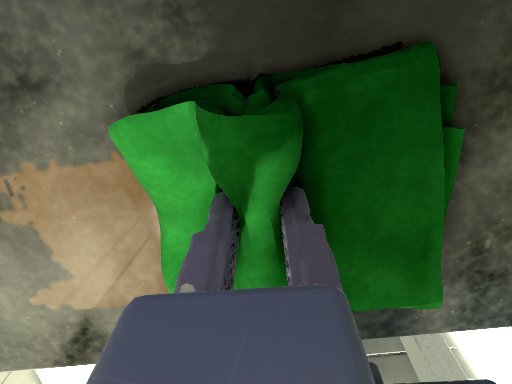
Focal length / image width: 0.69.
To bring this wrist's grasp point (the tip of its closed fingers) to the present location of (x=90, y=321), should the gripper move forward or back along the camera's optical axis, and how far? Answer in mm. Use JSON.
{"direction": "forward", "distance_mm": 52}

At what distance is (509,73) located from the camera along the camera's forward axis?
0.518 ft

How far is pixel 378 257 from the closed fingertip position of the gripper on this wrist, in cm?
6.2

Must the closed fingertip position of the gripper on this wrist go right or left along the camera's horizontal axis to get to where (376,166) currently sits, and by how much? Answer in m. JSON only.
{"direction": "right", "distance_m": 0.051}

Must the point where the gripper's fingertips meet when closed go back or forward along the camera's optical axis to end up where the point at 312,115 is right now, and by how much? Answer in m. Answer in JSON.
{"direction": "back", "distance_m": 0.021}

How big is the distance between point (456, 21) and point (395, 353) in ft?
2.671

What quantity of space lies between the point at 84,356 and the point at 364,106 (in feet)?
0.753

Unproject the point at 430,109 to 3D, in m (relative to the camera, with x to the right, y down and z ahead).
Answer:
(0.070, -0.033, 0.143)

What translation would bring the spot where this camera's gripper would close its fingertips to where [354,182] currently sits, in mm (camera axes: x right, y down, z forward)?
(42, -11, -11)

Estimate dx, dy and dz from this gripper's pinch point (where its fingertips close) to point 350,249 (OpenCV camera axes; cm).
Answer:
(4.3, 2.1, 0.1)

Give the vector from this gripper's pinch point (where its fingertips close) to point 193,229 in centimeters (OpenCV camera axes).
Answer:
(-3.2, 1.2, 0.3)

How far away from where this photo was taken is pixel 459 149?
0.156 meters

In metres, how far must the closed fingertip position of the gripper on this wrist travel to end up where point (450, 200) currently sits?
0.100

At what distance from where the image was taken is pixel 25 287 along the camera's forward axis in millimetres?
210

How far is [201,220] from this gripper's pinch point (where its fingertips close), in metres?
0.029

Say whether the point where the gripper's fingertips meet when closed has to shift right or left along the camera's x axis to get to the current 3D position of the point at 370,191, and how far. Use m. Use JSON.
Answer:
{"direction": "right", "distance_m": 0.050}

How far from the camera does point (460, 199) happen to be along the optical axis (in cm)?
18.3

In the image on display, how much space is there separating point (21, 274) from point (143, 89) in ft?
0.442

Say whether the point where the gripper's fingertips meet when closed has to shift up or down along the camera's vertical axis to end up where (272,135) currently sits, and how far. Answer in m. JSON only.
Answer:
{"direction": "up", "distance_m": 0.026}

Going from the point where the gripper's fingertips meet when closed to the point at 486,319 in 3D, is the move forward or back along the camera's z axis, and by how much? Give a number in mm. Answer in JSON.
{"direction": "forward", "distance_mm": 46}
